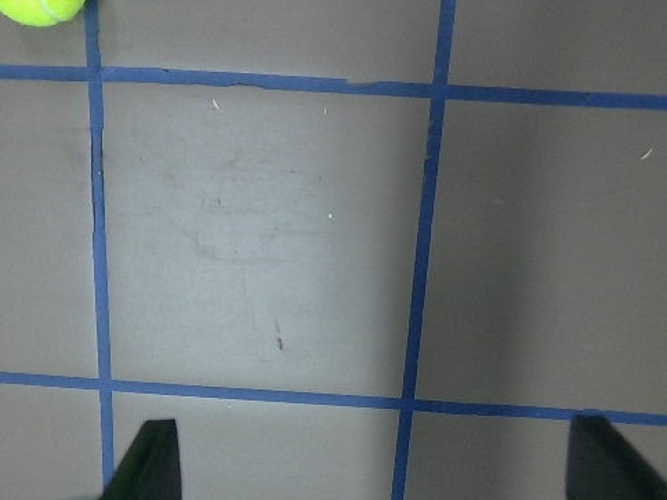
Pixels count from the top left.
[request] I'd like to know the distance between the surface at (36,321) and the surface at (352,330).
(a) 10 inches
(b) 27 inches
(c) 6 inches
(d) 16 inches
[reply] a
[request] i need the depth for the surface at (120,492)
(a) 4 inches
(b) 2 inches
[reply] a
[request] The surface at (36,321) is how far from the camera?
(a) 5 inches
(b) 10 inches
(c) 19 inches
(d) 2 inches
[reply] c
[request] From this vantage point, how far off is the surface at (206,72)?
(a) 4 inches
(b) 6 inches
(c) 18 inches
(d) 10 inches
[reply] c
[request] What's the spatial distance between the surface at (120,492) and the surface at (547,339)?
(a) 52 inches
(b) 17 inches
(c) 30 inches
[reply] b
